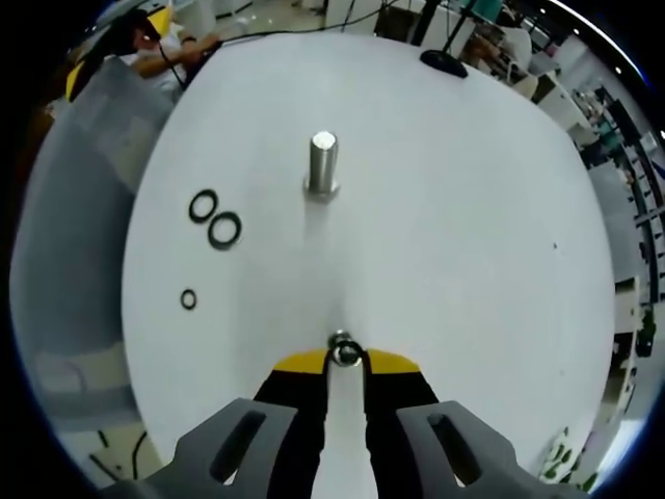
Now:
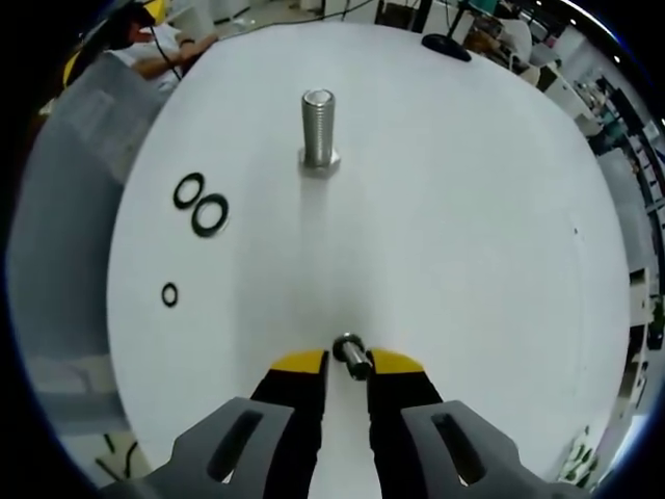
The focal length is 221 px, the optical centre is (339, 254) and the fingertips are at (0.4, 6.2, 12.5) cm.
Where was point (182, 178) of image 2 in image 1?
[196, 193]
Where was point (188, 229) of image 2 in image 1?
[204, 241]
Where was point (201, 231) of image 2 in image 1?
[216, 244]
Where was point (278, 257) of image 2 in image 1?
[285, 270]
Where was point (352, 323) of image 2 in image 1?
[349, 327]
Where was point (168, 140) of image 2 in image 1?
[177, 151]
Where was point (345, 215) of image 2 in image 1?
[344, 233]
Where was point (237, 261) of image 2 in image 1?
[250, 272]
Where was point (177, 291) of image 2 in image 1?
[196, 297]
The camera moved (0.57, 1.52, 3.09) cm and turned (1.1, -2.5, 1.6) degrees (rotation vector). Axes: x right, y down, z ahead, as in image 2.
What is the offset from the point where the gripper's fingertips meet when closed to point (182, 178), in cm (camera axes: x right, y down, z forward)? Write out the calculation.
Same point in image 1: (196, 193)
Lens distortion: too large to triangulate
Depth ≈ 15.1 cm
Right of the camera ≈ -14.0 cm
Down from the camera ≈ -6.8 cm
Offset = (right, down, depth) - fingertips = (-14.0, -6.8, 15.1) - (0.4, 6.2, 12.5) = (-14.4, -13.0, 2.6) cm
If I closed now, would that point be between the fingertips? no
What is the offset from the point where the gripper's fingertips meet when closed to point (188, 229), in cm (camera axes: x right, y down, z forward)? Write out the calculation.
Same point in image 1: (204, 241)
Lens distortion: too large to triangulate
Depth ≈ 14.1 cm
Right of the camera ≈ -11.7 cm
Down from the camera ≈ -1.9 cm
Offset = (right, down, depth) - fingertips = (-11.7, -1.9, 14.1) - (0.4, 6.2, 12.5) = (-12.1, -8.1, 1.6) cm
If I closed now, would that point be between the fingertips? no
